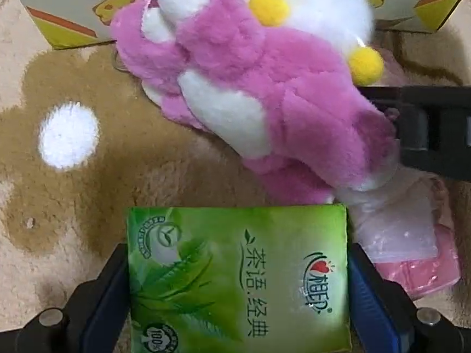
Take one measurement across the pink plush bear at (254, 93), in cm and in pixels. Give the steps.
Real size ≈ 4.6 cm
Opposite edges: (221, 137), (302, 31)
Size in the image = √((302 − 221)² + (137 − 31)²) = 133 px
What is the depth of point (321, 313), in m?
0.095
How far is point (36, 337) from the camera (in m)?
0.061
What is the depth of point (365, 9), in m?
0.123
